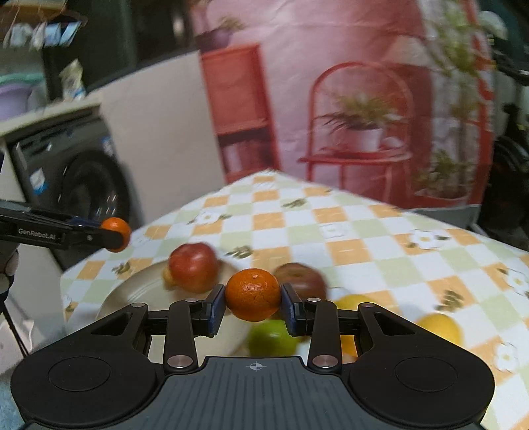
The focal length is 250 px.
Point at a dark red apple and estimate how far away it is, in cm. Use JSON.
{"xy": [301, 281], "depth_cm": 22.2}
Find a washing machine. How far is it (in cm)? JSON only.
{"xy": [76, 179], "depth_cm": 90.3}
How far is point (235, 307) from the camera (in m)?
0.14
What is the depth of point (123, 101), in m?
1.03
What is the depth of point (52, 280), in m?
0.75
